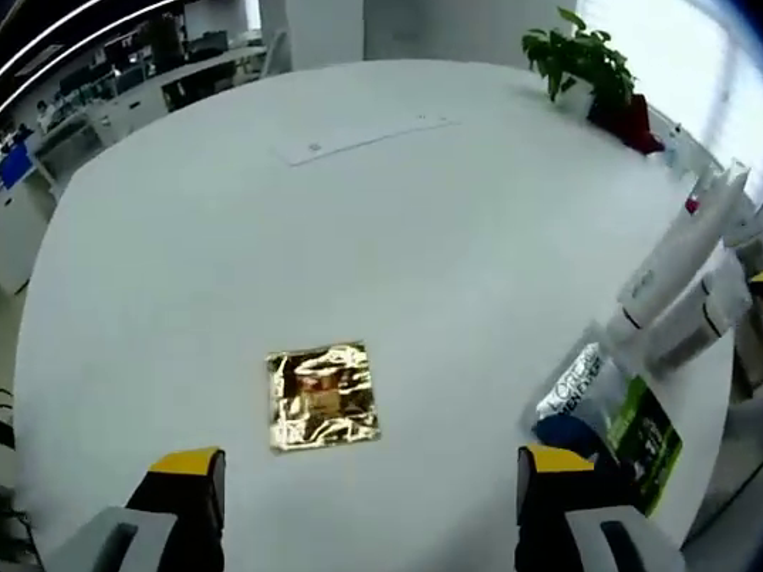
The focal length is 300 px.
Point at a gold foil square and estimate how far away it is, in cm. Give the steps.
Location: (321, 396)
Edge pixels: (271, 404), (371, 389)
Apparent span = sqrt((371 - 271)^2 + (404 - 389)^2) = 101 px
Real span ≈ 6.2 cm
Distance from the camera = focal length * real span / apparent span = 300 * 6.2 / 101 = 18.4 cm
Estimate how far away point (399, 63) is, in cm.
72.6
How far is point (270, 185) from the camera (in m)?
0.296
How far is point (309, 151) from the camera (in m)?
0.338
